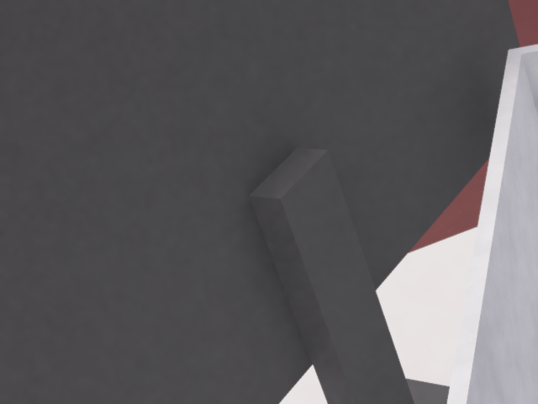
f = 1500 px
How much distance separates the camera from point (x=285, y=29) in millimeters?
=> Roughly 952 millimeters
How much distance separates the camera from point (x=424, y=69) in millimeters?
=> Roughly 1078 millimeters
How much distance separates the camera from point (x=489, y=287) in millimeters?
=> Roughly 892 millimeters
How much distance separates the camera from point (x=369, y=393) in millimeters?
=> Roughly 1010 millimeters
How much distance separates the camera from point (x=374, y=273) in millimeters?
=> Roughly 1050 millimeters
How much distance separates the camera from point (x=289, y=35) in millimeters?
=> Roughly 956 millimeters
